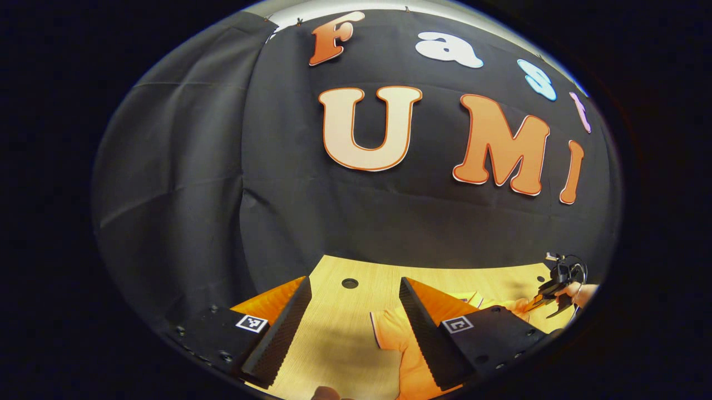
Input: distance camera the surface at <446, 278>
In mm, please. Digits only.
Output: 536
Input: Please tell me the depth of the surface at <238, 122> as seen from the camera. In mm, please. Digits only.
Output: 471
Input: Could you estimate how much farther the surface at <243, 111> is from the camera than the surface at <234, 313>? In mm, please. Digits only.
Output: 403
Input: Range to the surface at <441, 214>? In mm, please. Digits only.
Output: 535
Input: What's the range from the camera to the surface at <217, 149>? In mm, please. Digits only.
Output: 420
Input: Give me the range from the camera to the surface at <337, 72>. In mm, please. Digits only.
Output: 443
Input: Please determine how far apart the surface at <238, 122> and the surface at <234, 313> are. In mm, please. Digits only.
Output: 674
